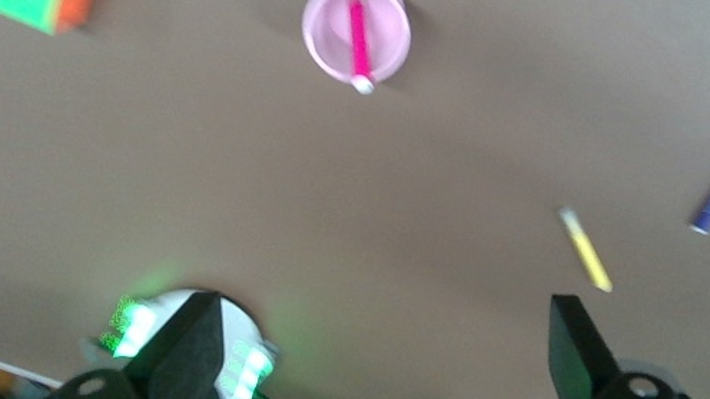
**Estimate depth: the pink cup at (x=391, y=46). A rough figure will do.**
0.54 m.

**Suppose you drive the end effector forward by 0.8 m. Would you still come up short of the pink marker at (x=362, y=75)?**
No.

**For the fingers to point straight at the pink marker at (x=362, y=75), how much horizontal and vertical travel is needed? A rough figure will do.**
Left by 0.04 m, up by 0.07 m.

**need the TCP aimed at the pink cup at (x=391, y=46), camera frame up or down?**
Up.

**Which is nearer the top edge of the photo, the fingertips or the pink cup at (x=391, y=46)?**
The pink cup at (x=391, y=46).

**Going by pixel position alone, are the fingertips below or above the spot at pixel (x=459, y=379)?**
Above.

